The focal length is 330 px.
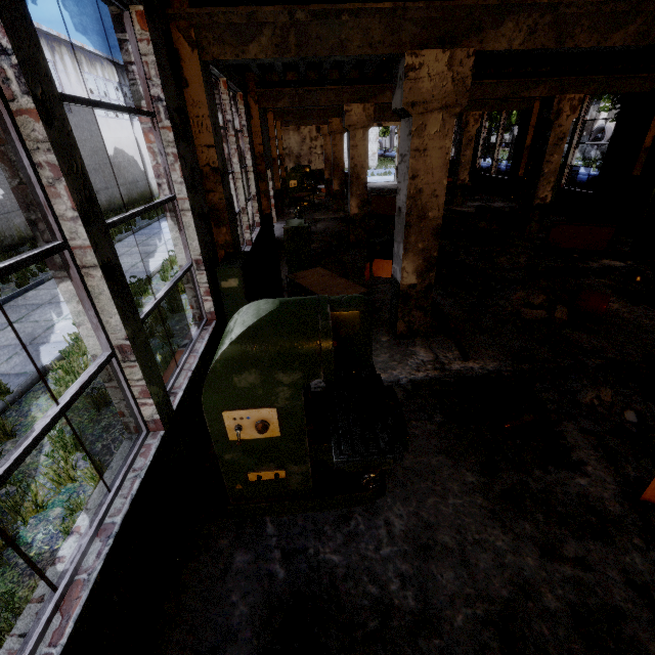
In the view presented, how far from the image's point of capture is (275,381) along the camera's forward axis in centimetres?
242

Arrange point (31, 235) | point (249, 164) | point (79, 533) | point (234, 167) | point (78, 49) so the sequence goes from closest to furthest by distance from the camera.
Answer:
point (79, 533)
point (234, 167)
point (249, 164)
point (31, 235)
point (78, 49)

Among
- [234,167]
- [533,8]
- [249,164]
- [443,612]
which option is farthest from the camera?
[249,164]

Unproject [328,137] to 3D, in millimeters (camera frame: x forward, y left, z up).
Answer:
(19750, -31, 11449)

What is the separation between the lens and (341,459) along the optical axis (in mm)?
2326

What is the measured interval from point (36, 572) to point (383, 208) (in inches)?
602

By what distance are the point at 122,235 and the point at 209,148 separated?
11.7 m

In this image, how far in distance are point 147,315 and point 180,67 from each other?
2.97 metres

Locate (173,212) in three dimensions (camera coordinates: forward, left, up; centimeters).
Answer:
(375, 176, 132)

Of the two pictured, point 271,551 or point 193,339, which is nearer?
point 271,551

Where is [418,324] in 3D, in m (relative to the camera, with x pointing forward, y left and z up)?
(5.59, -1.55, 0.04)

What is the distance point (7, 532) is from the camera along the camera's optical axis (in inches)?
119

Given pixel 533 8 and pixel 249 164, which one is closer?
pixel 533 8

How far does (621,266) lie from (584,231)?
1533 millimetres

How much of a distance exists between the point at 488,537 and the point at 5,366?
25.0 ft

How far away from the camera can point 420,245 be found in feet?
16.1

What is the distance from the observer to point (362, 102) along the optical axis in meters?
9.11

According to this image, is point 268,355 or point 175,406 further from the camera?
point 175,406

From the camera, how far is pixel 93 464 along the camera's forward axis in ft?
11.9

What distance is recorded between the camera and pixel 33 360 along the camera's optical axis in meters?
5.80

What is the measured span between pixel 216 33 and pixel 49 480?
16.9 feet

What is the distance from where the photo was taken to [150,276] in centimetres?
919

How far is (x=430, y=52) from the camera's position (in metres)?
3.79
